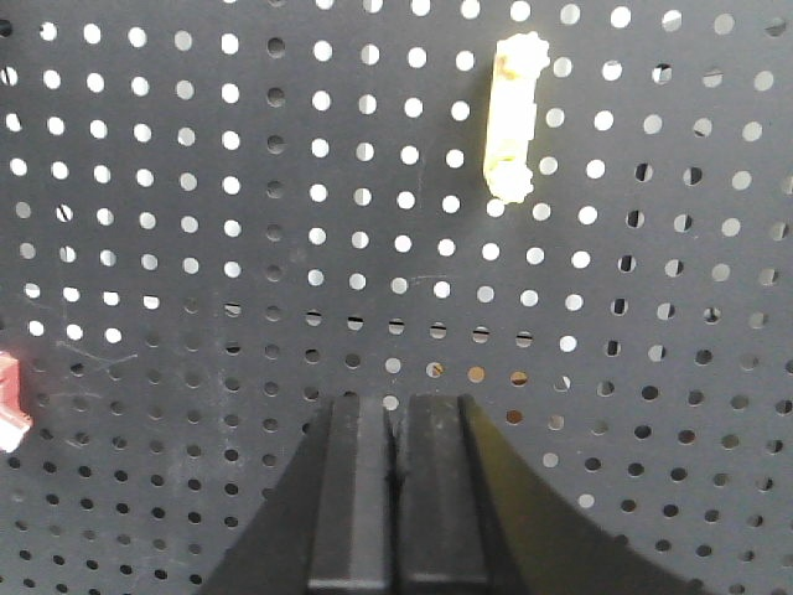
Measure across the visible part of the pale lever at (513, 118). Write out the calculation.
Physical size ≈ 5.3 cm
Edge pixels: (502, 201), (525, 34)
Size in pixels = √((525 - 502)² + (201 - 34)²) = 169 px
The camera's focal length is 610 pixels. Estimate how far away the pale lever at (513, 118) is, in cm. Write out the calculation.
Depth = focal length · physical size / size in pixels = 610 · 5.3 / 169 = 19.1 cm
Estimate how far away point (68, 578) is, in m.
0.282
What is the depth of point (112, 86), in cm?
22.0
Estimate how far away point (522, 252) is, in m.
0.222
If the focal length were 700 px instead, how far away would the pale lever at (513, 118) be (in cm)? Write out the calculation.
Depth = focal length · physical size / size in pixels = 700 · 5.3 / 169 = 22.0 cm
